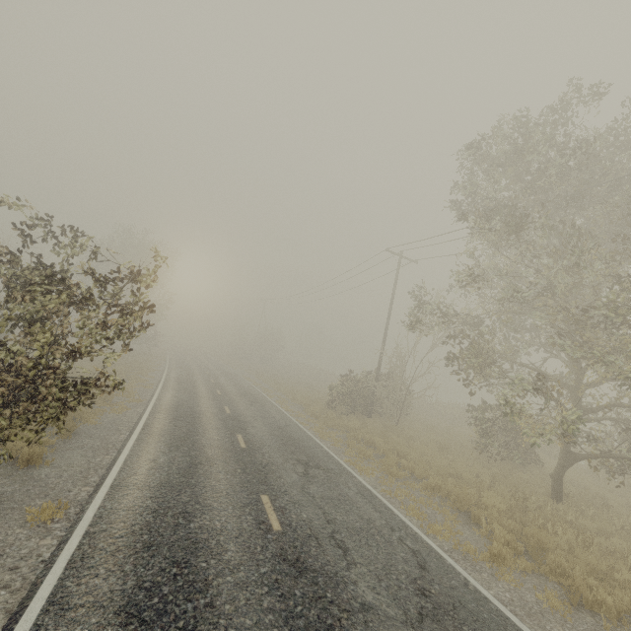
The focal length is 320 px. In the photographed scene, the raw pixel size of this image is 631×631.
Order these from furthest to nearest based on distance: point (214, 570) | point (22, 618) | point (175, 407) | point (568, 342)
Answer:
1. point (175, 407)
2. point (568, 342)
3. point (214, 570)
4. point (22, 618)

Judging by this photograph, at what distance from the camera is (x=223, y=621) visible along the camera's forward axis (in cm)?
430

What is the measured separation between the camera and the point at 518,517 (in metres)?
9.79

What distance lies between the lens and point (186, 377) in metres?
25.7

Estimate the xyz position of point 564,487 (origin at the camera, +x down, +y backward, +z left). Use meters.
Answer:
(7.14, -13.09, -10.33)

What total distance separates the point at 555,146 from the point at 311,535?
1397 cm

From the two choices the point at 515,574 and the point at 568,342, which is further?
the point at 568,342

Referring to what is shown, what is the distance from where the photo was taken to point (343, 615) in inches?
186

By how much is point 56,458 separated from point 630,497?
70.9ft

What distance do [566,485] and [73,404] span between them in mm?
17524

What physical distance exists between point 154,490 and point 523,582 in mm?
8440

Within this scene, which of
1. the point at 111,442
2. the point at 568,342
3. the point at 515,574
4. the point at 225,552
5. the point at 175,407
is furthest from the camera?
the point at 175,407

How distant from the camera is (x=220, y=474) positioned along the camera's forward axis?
8781 millimetres

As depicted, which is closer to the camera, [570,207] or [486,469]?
[570,207]

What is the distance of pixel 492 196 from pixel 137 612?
1303 centimetres

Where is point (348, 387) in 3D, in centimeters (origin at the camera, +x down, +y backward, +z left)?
(498, -2167, -227)

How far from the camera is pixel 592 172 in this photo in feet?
34.7

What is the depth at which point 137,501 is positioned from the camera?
6.92m

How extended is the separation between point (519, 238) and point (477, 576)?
30.0 feet

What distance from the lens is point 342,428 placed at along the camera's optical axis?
17938 millimetres

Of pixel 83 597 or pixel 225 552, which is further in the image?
pixel 225 552

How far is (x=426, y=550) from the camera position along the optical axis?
6.99 meters
